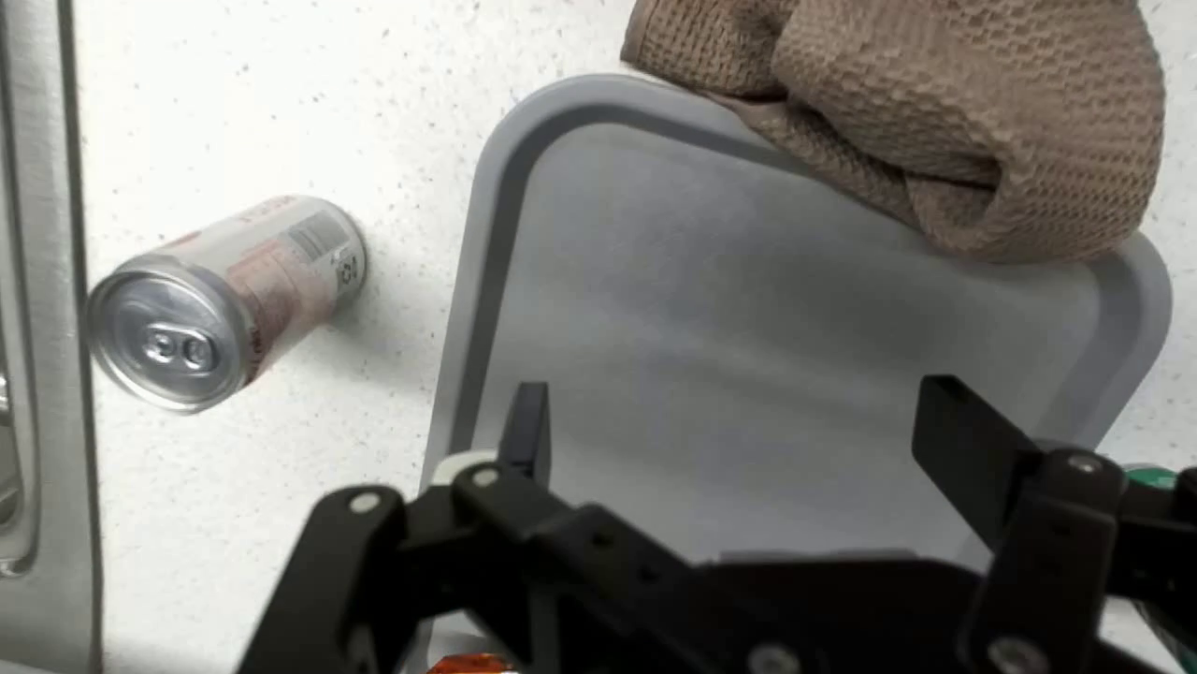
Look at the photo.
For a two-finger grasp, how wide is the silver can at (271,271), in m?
0.055 m

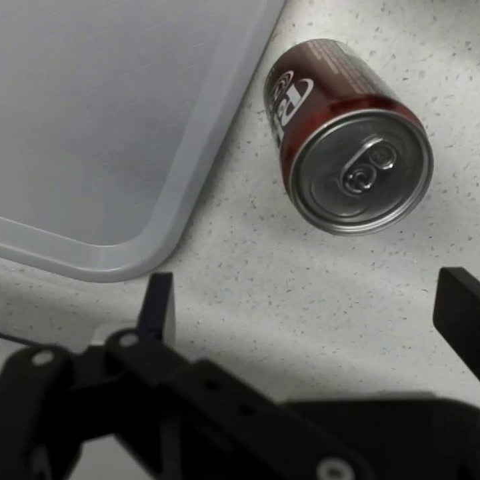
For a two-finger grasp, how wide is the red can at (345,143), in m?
0.051 m

